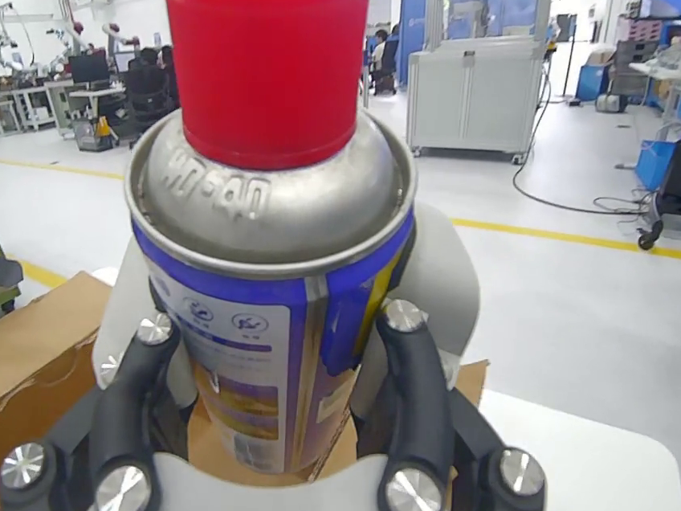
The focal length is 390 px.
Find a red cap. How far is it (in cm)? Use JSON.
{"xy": [265, 66], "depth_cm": 6.0}
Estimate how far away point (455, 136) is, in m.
3.19
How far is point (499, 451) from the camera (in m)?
0.07
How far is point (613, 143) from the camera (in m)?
3.11
